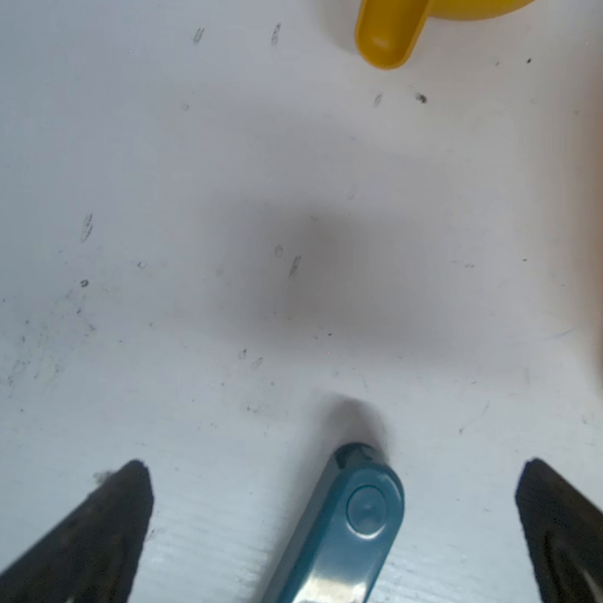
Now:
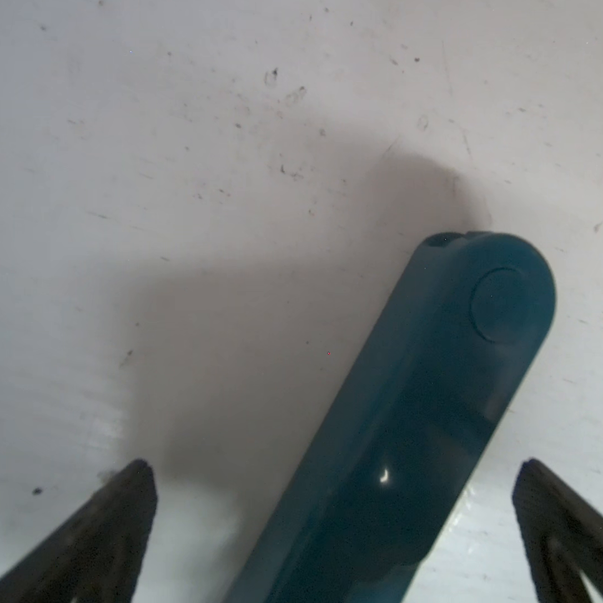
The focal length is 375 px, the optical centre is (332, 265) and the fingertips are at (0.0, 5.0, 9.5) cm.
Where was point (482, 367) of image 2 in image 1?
[357, 550]
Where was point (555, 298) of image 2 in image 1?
[404, 503]
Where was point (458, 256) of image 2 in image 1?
[339, 478]
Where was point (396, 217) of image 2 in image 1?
[320, 433]
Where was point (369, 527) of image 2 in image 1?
out of view
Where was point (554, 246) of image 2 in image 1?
[430, 446]
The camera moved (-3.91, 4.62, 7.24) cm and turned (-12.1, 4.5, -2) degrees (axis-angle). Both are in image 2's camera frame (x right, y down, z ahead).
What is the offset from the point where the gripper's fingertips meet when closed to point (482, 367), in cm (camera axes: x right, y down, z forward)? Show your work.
Match in image 1: (357, 550)
Lens distortion: small
With the camera's turn undone = (357, 550) rotated by (12.1, -4.5, 2) degrees = (319, 441)
Shift in x = 319 − 482 = -163 px
Pixels from centre = 319 − 332 = -13 px
Depth = (focal length × move right − pixels from centre × move ahead) ÷ shift = (375 × (-3.91) − (-13) × 7.24) ÷ (-163) = (-1466.25 − (-94.12)) ÷ (-163) = -1372.13 ÷ (-163) = 8.4 cm
Right of the camera = (x − centre x) × depth ÷ focal length = (482 − 332) × 8.4 ÷ 375 = 3.4 cm
Down from the camera = (y − centre y) × depth ÷ focal length = (367 − 265) × 8.4 ÷ 375 = 2.3 cm
From the fingertips = (right, down, depth) − fingertips = (3.4, 2.3, 8.4) − (0.0, 5.0, 9.5) = (3.4, -2.7, -1.1) cm
Between the fingers? no
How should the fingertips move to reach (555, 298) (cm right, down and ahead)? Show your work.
Match in image 1: (404, 503)
Lens distortion: small
With the camera's turn undone = (404, 503) rotated by (12.1, -4.5, 2) degrees = (362, 403)
Shift in x = 362 − 555 = -193 px
Pixels from centre = 362 − 332 = 30 px
Depth = (focal length × move right − pixels from centre × move ahead) ÷ shift = (375 × (-3.91) − 30 × 7.24) ÷ (-193) = (-1466.25 − 217.2) ÷ (-193) = -1683.45 ÷ (-193) = 8.7 cm
Right of the camera = (x − centre x) × depth ÷ focal length = (555 − 332) × 8.7 ÷ 375 = 5.2 cm
Down from the camera = (y − centre y) × depth ÷ focal length = (298 − 265) × 8.7 ÷ 375 = 0.8 cm
From the fingertips = (right, down, depth) − fingertips = (5.2, 0.8, 8.7) − (0.0, 5.0, 9.5) = (5.2, -4.2, -0.8) cm
Between the fingers? no
